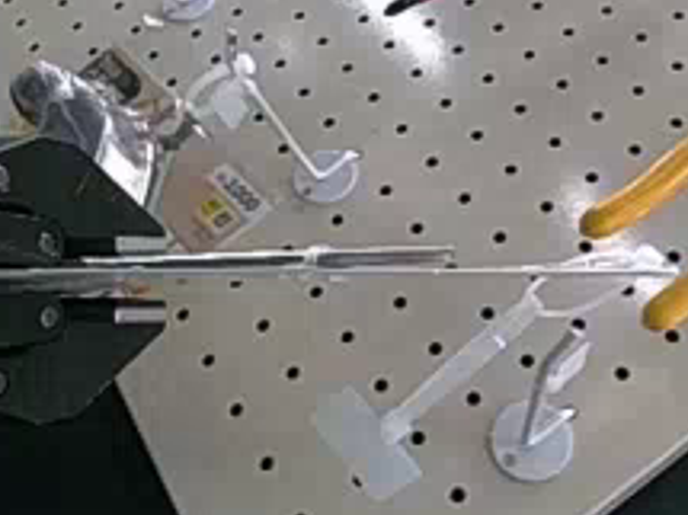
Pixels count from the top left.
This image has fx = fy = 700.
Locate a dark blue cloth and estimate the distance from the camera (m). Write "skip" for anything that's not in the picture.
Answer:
skip
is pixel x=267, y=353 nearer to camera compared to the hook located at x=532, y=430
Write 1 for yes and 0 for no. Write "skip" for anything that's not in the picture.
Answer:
0
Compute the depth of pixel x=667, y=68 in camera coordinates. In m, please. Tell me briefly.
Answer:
The distance from the camera to pixel x=667, y=68 is 0.371 meters.
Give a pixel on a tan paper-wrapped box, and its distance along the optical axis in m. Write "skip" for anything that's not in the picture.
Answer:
skip
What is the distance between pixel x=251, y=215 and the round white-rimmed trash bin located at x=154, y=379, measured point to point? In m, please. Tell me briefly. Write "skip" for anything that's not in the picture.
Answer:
skip
